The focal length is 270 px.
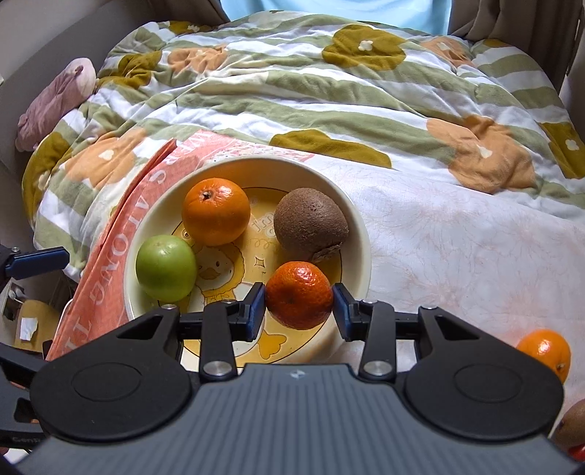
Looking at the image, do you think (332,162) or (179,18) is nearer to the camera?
(332,162)

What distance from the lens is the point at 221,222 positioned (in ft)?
0.662

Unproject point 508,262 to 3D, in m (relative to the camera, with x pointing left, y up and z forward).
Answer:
(-0.197, -0.035, 0.194)

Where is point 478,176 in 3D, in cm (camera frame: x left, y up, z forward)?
(-36.3, 9.7, 44.8)

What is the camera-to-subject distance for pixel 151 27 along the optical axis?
855 millimetres

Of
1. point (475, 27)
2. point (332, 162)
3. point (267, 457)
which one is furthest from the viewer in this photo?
point (475, 27)

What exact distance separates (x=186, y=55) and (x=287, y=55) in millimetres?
378

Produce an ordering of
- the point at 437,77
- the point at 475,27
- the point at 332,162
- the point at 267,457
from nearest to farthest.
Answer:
1. the point at 267,457
2. the point at 332,162
3. the point at 437,77
4. the point at 475,27

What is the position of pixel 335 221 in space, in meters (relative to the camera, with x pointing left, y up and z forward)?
(-0.028, 0.003, 0.189)

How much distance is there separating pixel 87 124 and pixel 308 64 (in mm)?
724

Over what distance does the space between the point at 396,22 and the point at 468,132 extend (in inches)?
34.23

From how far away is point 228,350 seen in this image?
0.218ft

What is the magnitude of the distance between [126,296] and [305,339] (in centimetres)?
14.5

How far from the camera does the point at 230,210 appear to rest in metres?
0.203

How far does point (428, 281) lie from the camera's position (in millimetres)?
199

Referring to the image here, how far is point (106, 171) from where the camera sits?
58.1 cm

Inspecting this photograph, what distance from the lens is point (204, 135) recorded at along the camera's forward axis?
0.351 metres

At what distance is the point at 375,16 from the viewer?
3.169 ft

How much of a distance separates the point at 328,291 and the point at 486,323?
155 mm

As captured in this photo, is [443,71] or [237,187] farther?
[443,71]

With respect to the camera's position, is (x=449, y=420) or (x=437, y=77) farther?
(x=437, y=77)

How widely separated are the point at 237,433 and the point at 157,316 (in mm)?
58

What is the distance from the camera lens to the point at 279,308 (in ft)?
0.419
